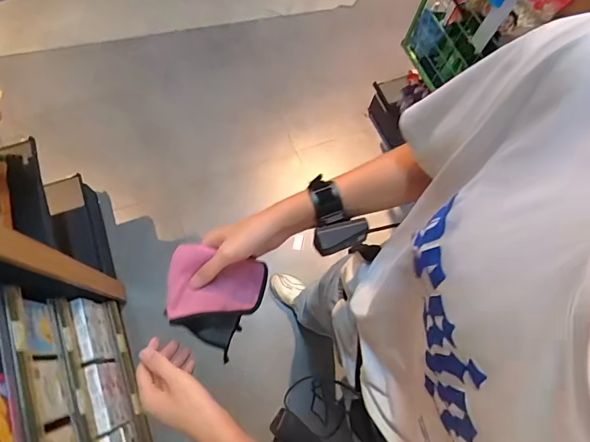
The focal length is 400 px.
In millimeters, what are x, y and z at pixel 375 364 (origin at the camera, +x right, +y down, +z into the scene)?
(109, 198, 556)

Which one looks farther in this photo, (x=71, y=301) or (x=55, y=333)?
(x=71, y=301)

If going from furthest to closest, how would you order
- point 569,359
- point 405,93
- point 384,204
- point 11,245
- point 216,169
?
1. point 216,169
2. point 405,93
3. point 11,245
4. point 384,204
5. point 569,359

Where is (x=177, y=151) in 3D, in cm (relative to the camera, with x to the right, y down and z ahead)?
(-58.0, -34.1, 189.5)

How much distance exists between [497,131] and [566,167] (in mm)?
76

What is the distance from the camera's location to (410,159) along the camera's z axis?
19.94 inches

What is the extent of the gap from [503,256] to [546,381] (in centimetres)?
7.6

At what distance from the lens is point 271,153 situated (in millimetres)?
2051

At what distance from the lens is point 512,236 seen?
26.4 cm

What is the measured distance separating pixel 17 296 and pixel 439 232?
3.356ft

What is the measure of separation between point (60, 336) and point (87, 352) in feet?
0.391

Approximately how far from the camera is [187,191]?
1.999m

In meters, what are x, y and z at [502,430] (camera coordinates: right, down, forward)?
(0.135, 0.138, 0.272)

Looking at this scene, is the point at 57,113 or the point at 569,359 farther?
the point at 57,113

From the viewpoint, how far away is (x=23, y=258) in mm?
856

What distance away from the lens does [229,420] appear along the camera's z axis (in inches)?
16.77

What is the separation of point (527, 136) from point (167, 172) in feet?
6.028

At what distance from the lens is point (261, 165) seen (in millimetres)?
2056

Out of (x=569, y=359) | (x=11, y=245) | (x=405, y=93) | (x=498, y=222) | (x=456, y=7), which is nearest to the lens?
(x=569, y=359)

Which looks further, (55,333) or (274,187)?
(274,187)

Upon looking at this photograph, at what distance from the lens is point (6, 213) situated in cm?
104.9

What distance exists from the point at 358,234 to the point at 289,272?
1177 millimetres

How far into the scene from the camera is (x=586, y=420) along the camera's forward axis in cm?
21.3
